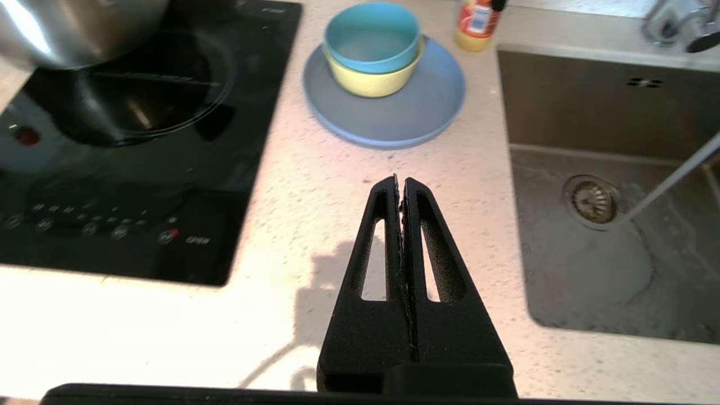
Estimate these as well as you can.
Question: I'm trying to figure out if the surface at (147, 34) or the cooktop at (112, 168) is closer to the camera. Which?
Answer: cooktop at (112, 168)

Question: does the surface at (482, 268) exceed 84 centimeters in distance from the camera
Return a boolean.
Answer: False

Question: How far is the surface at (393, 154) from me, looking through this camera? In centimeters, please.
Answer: 42.6

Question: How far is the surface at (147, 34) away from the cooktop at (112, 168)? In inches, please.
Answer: 8.1

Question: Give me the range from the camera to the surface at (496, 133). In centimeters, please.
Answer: 45.5

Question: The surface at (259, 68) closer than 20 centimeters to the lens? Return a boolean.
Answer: False

